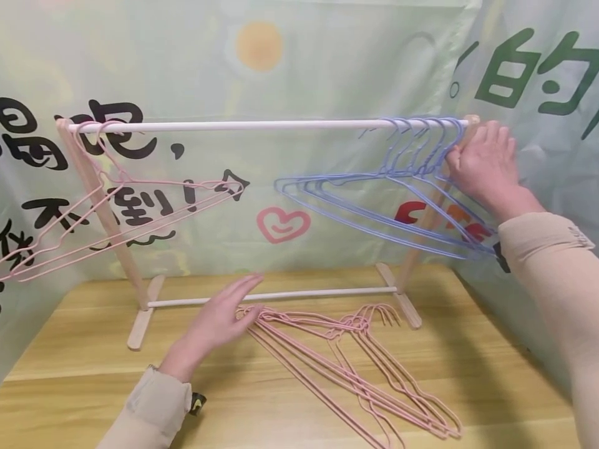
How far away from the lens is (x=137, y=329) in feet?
1.992

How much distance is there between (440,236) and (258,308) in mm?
366

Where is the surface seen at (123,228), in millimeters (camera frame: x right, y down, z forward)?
(-376, 10, 601)

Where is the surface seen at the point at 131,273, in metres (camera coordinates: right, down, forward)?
(-0.337, 0.110, 0.563)

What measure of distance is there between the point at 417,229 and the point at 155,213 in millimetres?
527

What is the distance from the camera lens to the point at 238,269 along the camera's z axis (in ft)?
2.602

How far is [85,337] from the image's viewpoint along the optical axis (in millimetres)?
585

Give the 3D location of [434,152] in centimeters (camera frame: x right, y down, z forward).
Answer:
(21.4, -12.7, 48.1)

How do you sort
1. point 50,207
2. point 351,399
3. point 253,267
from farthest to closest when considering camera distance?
point 253,267 > point 50,207 > point 351,399

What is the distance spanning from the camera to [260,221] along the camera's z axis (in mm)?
668

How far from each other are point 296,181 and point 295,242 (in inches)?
7.45

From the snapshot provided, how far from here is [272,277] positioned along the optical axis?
0.825 m

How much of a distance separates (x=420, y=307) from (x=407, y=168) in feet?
1.287

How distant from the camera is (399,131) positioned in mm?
457

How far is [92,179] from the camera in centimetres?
43.8

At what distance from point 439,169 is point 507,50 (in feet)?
0.733

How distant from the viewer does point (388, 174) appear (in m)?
0.495

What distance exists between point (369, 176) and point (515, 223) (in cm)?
22.7

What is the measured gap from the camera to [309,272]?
2.678ft

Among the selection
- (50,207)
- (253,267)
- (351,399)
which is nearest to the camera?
(351,399)

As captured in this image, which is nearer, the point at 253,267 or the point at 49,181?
the point at 49,181
